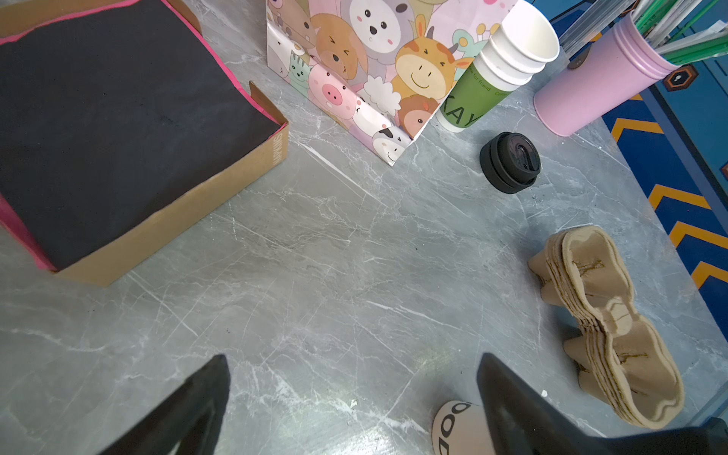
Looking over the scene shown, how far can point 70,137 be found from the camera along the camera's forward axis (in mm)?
207

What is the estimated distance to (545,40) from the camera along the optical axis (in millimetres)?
308

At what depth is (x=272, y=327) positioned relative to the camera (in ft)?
0.81

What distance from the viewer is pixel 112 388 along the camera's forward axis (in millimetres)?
200

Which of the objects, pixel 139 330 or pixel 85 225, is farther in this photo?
pixel 139 330

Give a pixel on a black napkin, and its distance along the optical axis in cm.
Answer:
(118, 118), 22.2 cm

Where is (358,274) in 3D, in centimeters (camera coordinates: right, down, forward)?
(0.2, 5.4, 29.0)

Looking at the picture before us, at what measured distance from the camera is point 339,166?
32.7 cm

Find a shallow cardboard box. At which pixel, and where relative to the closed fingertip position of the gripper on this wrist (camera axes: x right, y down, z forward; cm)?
(236,177), offset (-11.5, -9.2, 15.0)

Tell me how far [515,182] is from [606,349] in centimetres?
21.8

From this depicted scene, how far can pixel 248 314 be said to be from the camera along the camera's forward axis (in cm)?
24.4

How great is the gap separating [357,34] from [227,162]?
0.541 feet

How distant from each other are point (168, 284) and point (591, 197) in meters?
0.67

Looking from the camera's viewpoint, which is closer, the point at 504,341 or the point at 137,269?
the point at 137,269

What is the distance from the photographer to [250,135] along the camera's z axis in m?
0.26

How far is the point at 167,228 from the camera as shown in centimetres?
21.9

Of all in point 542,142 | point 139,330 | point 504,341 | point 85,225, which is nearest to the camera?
point 85,225

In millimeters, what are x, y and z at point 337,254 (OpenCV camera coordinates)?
(-21, 32, 290)

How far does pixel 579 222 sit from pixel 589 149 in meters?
0.19
